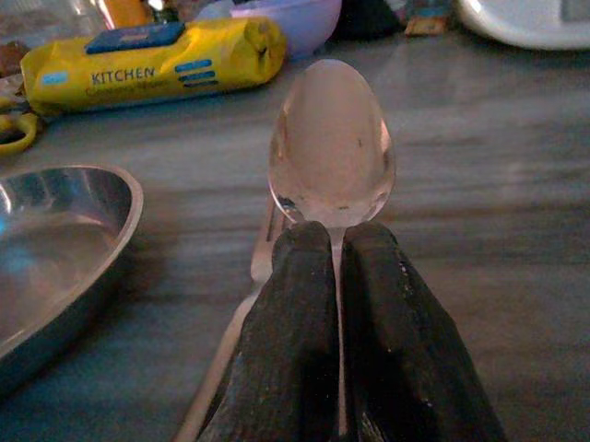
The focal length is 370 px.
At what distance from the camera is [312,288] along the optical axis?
0.221 feet

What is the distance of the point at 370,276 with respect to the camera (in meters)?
0.069

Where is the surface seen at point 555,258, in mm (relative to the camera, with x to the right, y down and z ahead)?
(93, 15, 130)

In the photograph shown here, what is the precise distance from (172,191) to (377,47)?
0.296 metres

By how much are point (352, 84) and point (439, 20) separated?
0.375 meters

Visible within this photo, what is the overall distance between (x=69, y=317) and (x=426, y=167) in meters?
0.169

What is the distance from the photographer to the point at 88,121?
1.156 feet

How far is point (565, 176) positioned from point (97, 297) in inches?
7.97

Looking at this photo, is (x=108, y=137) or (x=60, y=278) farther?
(x=108, y=137)

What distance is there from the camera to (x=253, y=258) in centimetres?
15.0

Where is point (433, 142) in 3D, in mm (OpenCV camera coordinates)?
(80, -42, 211)

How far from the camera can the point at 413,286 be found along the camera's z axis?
0.067 m

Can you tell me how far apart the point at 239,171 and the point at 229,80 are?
149mm

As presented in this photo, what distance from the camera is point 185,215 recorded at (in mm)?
190

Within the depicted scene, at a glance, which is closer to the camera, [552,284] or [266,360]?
[266,360]

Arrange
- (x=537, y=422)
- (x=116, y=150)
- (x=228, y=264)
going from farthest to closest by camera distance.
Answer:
1. (x=116, y=150)
2. (x=228, y=264)
3. (x=537, y=422)

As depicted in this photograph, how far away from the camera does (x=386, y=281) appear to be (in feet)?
0.221

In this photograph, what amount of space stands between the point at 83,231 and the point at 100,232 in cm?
1.2

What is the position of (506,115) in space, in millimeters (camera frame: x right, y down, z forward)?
(128, -60, 222)

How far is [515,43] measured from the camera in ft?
1.006

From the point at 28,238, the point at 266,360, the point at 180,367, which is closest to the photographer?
the point at 266,360

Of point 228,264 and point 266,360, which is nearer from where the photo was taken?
point 266,360

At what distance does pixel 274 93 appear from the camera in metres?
0.327
